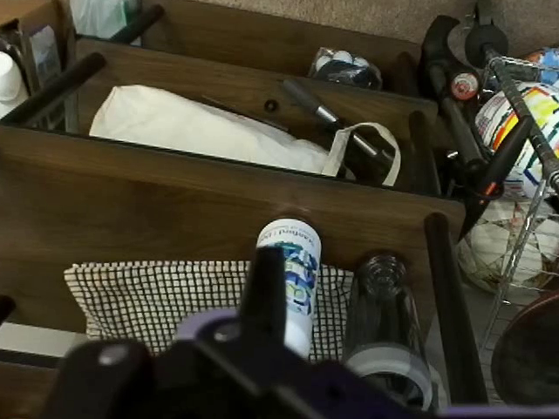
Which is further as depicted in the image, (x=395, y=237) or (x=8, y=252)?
(x=8, y=252)

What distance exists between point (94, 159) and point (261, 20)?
1236 mm

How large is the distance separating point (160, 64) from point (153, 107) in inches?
6.51

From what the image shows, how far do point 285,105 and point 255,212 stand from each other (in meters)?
0.661

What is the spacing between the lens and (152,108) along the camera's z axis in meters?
1.590

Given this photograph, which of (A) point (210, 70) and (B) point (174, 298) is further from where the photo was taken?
(A) point (210, 70)

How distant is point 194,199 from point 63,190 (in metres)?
0.224

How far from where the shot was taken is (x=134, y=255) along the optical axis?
3.751ft

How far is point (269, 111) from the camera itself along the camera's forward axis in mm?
1680

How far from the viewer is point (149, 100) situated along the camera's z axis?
1610mm

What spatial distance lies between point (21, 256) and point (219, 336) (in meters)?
1.152

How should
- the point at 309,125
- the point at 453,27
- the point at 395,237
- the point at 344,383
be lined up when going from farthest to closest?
the point at 453,27
the point at 309,125
the point at 395,237
the point at 344,383

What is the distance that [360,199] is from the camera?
0.969 metres

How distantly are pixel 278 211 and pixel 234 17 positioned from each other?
1.318 meters

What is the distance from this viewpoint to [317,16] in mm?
2081

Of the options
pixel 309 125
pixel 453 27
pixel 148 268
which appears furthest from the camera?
pixel 453 27

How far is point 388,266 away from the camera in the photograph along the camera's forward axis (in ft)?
3.204

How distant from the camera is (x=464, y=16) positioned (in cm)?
198.0

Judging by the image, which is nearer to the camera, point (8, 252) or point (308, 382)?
point (308, 382)

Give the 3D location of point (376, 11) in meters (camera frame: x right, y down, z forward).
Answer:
(0.311, -0.635, 2.033)

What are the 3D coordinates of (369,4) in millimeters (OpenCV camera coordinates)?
(288, -654, 2026)

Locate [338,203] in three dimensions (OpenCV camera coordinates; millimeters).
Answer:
(92, -9, 979)

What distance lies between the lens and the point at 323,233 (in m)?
1.005
